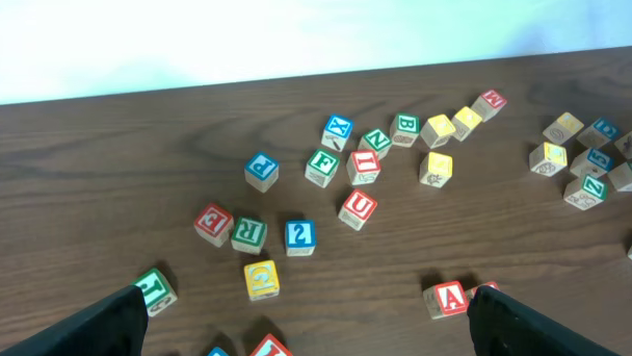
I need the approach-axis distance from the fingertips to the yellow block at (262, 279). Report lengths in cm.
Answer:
roughly 18.4 centimeters
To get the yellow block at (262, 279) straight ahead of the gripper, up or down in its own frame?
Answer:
down
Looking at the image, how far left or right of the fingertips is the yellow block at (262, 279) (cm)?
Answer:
left: 4.1 centimeters
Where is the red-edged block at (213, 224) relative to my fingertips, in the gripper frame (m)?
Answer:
left: 0.095 meters, down: 0.117 meters, forward: 0.226 meters
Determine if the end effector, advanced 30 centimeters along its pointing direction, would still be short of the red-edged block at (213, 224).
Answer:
no
